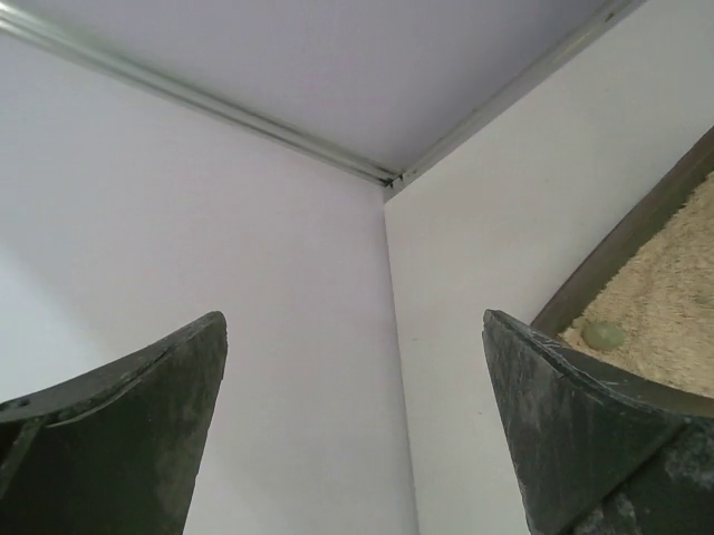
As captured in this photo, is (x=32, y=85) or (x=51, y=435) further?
(x=32, y=85)

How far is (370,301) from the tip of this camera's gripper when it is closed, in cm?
58.1

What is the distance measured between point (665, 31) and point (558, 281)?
0.299 metres

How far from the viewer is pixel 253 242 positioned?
2.076 feet

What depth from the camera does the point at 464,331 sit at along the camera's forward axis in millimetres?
612

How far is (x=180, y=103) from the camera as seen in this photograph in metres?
0.645

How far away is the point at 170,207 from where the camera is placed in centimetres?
57.0

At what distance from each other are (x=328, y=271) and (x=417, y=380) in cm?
22.0

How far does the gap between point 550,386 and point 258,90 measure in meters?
0.670

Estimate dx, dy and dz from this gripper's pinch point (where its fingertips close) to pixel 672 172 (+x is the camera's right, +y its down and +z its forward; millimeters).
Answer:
(302, -111, 264)

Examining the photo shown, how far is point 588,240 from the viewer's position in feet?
1.626

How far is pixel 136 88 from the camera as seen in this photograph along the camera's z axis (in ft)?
1.990

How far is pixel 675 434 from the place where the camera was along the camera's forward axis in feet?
0.195

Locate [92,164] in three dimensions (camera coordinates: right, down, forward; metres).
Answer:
(-0.327, -0.127, 0.524)

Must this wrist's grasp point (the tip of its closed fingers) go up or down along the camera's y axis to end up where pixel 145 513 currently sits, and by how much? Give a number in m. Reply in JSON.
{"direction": "down", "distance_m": 0.034}

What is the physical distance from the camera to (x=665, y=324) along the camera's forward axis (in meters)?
0.403

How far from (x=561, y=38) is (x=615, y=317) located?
1.325ft

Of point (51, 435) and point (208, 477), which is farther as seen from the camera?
point (208, 477)

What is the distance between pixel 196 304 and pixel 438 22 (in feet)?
1.631

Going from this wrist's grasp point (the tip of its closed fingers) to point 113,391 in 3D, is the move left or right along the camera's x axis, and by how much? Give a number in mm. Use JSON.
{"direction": "left", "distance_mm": 46}

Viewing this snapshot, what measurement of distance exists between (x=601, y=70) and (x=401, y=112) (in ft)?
0.999

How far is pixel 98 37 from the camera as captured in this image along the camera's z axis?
22.21 inches

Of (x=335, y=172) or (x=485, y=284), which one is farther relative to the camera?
(x=335, y=172)

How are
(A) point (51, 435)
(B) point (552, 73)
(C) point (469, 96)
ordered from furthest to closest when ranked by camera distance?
1. (C) point (469, 96)
2. (B) point (552, 73)
3. (A) point (51, 435)

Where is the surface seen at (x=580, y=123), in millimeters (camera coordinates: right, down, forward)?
(274, -181, 535)

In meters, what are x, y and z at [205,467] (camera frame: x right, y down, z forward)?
(-0.171, 0.220, 0.476)

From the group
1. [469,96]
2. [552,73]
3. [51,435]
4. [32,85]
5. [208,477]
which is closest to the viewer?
[51,435]
